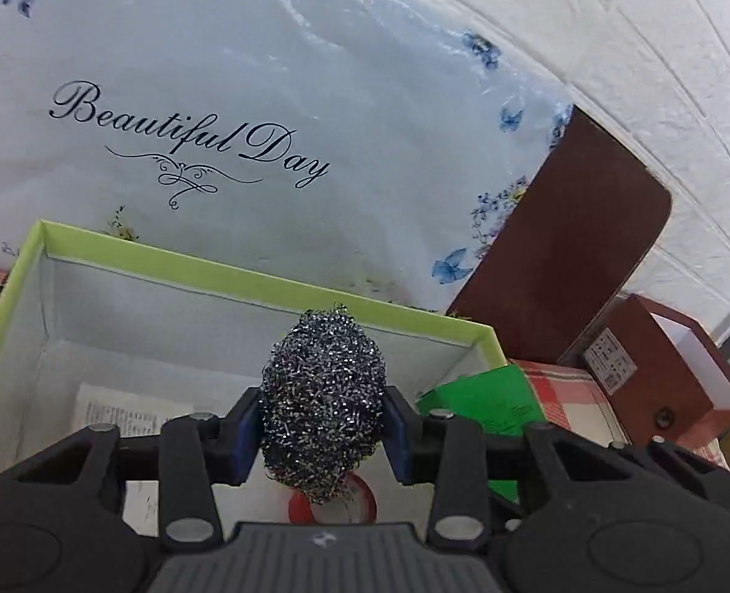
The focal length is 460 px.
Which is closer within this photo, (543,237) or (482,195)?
(482,195)

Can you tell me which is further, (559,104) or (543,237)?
(543,237)

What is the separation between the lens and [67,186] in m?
0.23

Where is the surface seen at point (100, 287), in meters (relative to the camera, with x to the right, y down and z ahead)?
(-0.134, -0.004, 0.205)

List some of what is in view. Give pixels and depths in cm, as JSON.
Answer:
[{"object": "open cardboard box", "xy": [232, 273], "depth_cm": 21.9}, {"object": "floral cushion", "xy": [183, 73], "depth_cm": 20.7}, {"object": "steel wool scourer", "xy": [323, 404], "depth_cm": 12.9}]

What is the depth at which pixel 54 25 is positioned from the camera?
0.16 metres

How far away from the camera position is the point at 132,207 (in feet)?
0.83

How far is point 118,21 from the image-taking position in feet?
0.58

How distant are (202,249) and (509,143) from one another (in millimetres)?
222

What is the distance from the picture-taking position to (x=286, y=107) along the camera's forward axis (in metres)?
0.24

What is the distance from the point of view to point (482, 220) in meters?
0.33

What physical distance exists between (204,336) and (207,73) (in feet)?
0.48

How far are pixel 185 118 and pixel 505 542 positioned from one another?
0.804ft

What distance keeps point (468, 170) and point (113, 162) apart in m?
0.23

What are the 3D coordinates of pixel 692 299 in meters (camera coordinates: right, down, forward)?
(0.514, 0.009, 0.577)

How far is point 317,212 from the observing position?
11.39 inches

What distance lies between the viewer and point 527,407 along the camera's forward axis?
199 mm

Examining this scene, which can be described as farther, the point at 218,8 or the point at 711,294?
the point at 711,294
